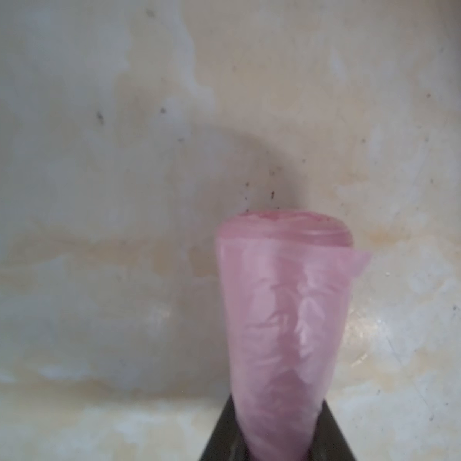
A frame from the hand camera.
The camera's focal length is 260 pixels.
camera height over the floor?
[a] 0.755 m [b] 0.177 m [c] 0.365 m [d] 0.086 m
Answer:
[d]
